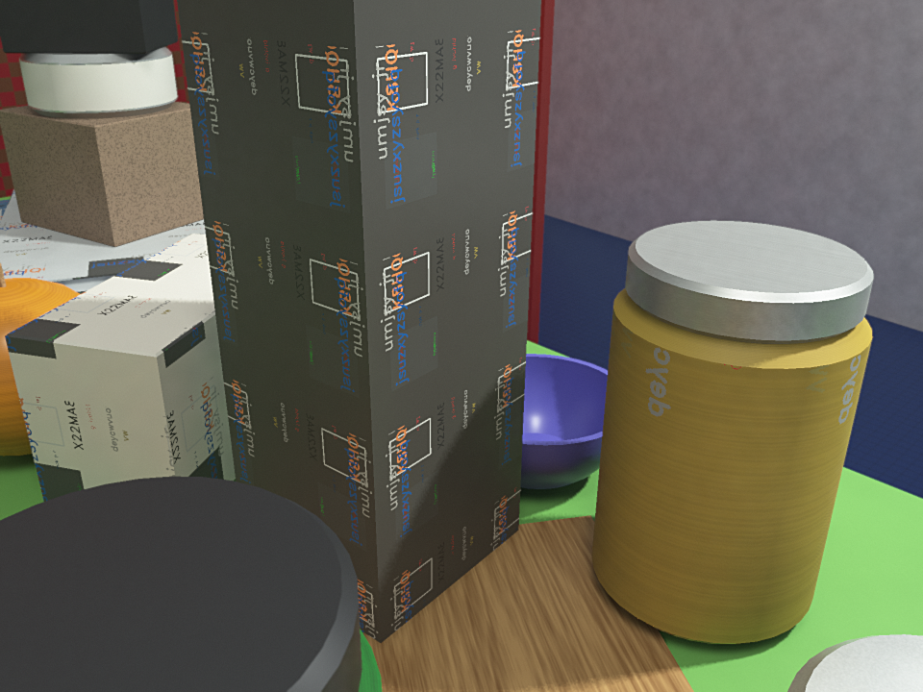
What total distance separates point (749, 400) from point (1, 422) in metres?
0.288

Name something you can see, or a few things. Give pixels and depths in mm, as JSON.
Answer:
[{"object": "can", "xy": [99, 84], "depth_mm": 487}]

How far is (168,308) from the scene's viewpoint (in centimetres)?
34.0

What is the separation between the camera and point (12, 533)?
0.391 feet

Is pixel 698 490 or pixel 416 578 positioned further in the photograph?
pixel 416 578

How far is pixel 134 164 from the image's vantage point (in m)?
0.505

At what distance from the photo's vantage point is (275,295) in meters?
0.256

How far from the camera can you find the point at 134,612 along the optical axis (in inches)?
4.14

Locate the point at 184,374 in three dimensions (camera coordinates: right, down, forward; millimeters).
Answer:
(-103, 10, 320)

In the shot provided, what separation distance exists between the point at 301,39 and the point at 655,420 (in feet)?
0.472

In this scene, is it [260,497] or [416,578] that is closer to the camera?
[260,497]

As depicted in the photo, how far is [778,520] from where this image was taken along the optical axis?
257 millimetres

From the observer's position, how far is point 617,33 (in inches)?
124.01

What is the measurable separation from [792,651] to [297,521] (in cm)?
21.9

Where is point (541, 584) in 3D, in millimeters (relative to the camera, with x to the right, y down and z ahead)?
(29, 85, 309)

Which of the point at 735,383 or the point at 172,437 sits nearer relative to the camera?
the point at 735,383

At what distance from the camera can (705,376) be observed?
24.1cm

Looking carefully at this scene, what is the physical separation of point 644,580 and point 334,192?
15.7 cm
